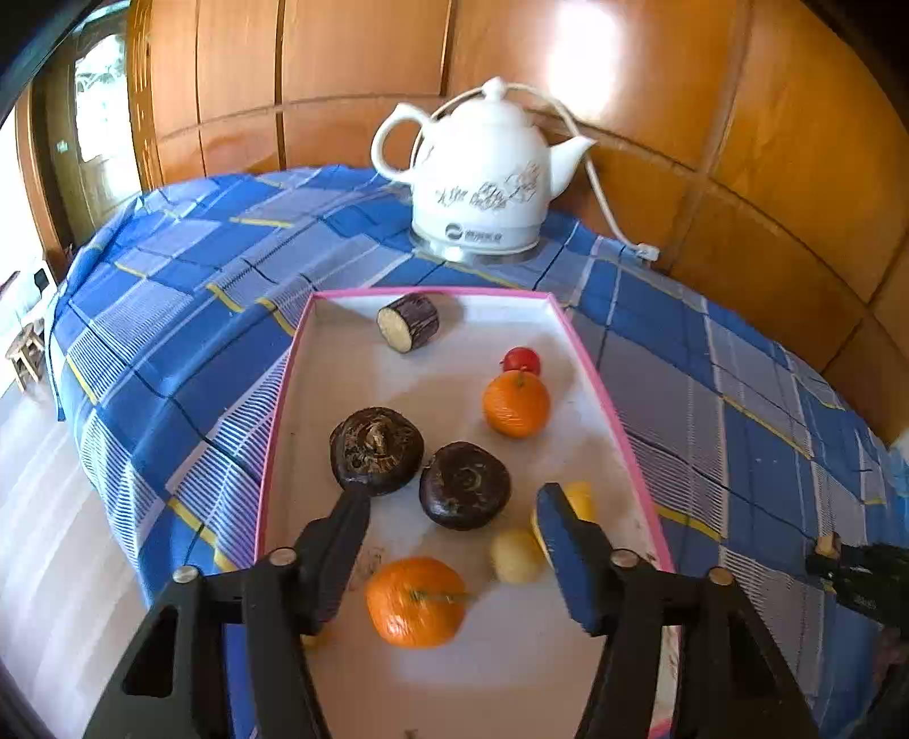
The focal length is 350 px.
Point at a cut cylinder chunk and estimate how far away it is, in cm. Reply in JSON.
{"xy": [408, 322], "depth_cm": 22.0}
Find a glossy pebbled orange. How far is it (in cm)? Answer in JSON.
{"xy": [515, 404], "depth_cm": 18.5}
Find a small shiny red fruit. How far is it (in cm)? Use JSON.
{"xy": [520, 358], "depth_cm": 22.0}
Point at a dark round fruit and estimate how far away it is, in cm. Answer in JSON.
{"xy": [464, 485], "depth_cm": 15.8}
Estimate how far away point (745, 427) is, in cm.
24.5
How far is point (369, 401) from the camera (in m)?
0.213
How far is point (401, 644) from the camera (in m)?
0.111
